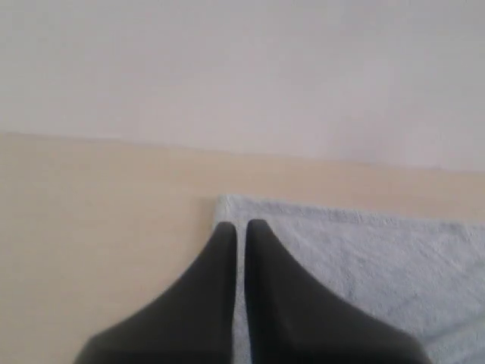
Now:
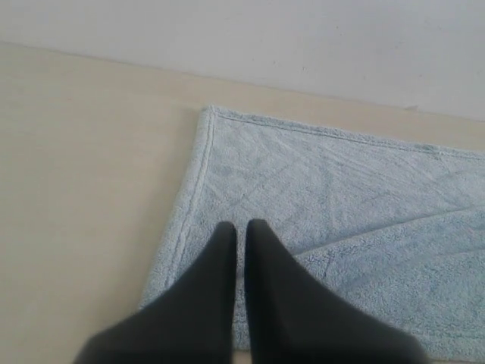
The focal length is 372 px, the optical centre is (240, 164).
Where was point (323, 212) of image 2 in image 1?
hidden
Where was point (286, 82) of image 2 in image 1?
[301, 154]
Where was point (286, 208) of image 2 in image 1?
hidden
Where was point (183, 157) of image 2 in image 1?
hidden
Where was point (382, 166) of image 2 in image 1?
[407, 258]
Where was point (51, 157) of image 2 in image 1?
[69, 284]
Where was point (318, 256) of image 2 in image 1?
out of view
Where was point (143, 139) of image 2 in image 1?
[159, 248]
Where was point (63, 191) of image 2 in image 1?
[80, 330]
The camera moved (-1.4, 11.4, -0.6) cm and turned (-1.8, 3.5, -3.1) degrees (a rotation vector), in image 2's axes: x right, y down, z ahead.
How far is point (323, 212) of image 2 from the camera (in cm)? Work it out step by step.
In image 1: hidden, so can't triangulate
Estimated depth ≈ 40.7 cm
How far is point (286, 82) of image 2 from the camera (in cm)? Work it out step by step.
In image 1: (301, 154)
Lens distortion: small
Without the rotation = (301, 154) rotated by (1.8, -3.5, 3.1) degrees = (279, 145)
Parallax in y = 145 − 82 = 63 px
Pixels from centre = 145 − 164 = -19 px
Depth = (focal length × move down − pixels from centre × move ahead) ÷ parallax = (372 × 11.4 − (-19) × (-0.6)) ÷ 63 = (4240.8 − 11.4) ÷ 63 = 4229.4 ÷ 63 = 67.1 cm
